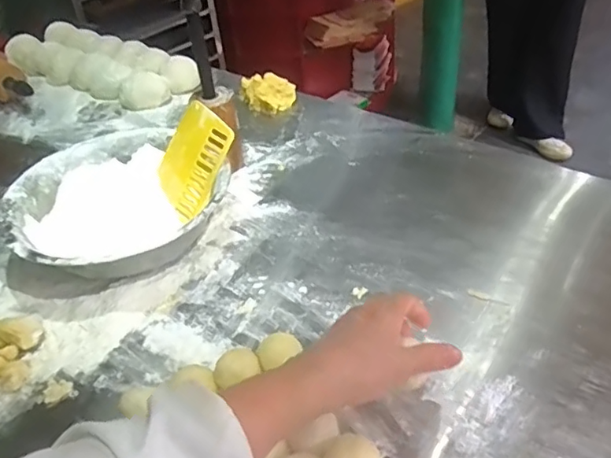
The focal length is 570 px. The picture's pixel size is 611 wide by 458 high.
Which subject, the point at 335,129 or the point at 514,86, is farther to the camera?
the point at 514,86

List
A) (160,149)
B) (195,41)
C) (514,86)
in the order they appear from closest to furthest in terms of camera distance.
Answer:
(195,41) → (160,149) → (514,86)

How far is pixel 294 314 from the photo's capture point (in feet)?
2.088

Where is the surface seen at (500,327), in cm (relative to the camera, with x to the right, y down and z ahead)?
(20.7, 10.5, 59.7)

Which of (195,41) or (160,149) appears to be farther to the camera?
(160,149)

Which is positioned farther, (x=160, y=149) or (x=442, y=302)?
(x=160, y=149)

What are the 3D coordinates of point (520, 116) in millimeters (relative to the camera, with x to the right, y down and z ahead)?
(833, -434, 2177)

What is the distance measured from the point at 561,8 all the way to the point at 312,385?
6.399 ft

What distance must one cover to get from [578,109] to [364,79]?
0.963m

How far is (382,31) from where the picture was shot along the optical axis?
8.123ft

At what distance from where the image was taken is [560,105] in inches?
84.31

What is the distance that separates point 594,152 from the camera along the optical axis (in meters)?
2.186

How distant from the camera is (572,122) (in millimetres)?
2383

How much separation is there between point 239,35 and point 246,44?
42mm

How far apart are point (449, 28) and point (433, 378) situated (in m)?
1.858

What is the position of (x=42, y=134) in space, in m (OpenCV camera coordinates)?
(-0.460, -0.165, 0.999)

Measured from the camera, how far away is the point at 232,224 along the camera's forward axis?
30.20 inches

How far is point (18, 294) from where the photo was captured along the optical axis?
0.707 m

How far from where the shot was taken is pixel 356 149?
88.1 cm

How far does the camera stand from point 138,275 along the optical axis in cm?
69.2

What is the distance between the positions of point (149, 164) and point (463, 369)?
0.535m

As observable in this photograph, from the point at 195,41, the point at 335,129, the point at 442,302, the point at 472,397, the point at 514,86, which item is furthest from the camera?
the point at 514,86

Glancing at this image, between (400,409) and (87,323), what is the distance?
362mm
